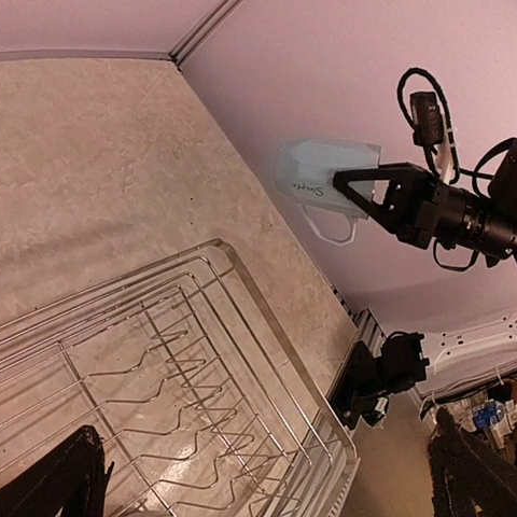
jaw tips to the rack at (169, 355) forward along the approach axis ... 269 mm
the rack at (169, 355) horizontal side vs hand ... left
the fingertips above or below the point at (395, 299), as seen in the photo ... below
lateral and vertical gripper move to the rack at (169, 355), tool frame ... 105 mm to the left, 199 mm down
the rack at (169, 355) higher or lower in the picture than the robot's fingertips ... higher
